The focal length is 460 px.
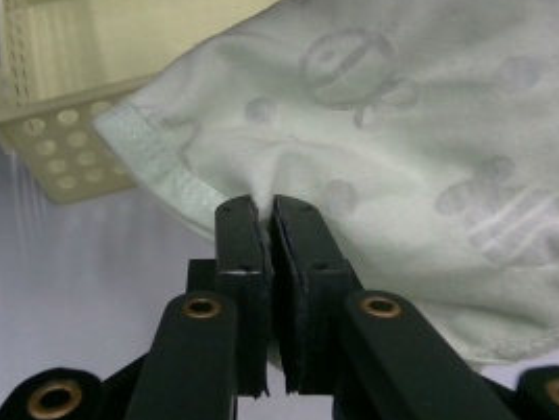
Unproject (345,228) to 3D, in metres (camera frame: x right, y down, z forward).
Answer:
(0.015, 0.004, 0.111)

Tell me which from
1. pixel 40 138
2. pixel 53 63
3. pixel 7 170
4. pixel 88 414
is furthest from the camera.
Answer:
pixel 53 63

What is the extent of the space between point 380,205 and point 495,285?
30mm

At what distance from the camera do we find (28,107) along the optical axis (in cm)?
17.4

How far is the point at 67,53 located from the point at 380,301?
315 millimetres

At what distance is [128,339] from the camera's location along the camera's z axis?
0.208 metres

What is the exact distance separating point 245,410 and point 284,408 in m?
0.017

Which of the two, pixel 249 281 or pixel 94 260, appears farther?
pixel 94 260

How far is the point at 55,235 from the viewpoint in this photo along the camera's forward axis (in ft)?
0.767

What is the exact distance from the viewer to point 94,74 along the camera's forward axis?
29.8 cm

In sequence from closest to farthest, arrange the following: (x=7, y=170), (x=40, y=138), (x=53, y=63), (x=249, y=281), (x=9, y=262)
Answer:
1. (x=249, y=281)
2. (x=40, y=138)
3. (x=9, y=262)
4. (x=7, y=170)
5. (x=53, y=63)

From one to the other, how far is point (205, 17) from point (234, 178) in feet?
0.876

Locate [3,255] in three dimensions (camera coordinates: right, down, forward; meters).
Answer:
(-0.147, 0.025, 0.225)

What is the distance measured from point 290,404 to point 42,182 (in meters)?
0.161

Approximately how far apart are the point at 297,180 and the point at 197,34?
0.830ft

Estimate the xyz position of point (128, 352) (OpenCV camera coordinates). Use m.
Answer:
(-0.070, 0.066, 0.205)

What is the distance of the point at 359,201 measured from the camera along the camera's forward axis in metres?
0.113

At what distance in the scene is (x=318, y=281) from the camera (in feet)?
0.247

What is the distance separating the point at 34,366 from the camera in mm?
197

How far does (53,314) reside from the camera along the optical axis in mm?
211

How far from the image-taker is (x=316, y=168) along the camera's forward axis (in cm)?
11.4

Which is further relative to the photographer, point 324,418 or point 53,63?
point 53,63

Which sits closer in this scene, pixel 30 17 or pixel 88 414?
pixel 88 414
